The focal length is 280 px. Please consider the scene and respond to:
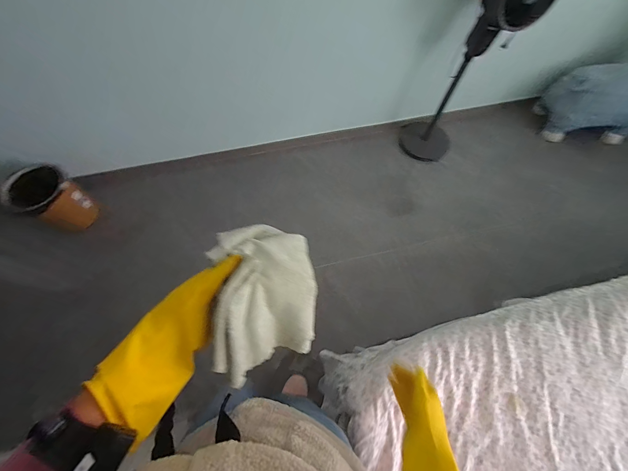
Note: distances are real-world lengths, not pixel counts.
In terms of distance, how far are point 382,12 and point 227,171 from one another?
1092mm

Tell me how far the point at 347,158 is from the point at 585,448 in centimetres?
144.1

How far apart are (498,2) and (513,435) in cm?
145.3

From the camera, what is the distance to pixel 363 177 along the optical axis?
65.95 inches

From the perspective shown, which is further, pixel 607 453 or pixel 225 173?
pixel 225 173

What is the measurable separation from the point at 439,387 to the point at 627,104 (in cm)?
193.5

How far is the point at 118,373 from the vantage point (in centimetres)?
29.4

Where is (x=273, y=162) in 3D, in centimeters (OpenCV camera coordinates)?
(-23.5, -42.3, 160.4)

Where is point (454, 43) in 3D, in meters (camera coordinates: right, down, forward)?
(0.641, -0.876, 1.270)

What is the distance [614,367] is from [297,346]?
860 mm

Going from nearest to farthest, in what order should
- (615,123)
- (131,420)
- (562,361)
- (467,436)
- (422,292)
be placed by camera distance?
1. (131,420)
2. (467,436)
3. (562,361)
4. (422,292)
5. (615,123)

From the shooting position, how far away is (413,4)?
1228 millimetres

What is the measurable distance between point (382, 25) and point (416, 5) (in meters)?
0.157

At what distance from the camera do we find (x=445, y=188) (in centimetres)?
160.5

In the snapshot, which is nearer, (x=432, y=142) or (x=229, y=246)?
(x=229, y=246)

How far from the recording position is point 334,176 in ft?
5.313

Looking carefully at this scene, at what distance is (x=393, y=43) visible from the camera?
1364 mm

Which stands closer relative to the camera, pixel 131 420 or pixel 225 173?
pixel 131 420

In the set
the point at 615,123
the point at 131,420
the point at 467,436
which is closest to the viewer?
the point at 131,420

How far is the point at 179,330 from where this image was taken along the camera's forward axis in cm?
33.2

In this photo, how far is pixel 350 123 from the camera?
163.8 centimetres

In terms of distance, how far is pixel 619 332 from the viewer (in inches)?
29.27

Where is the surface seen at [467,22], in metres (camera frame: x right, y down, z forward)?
(0.659, -0.914, 1.191)
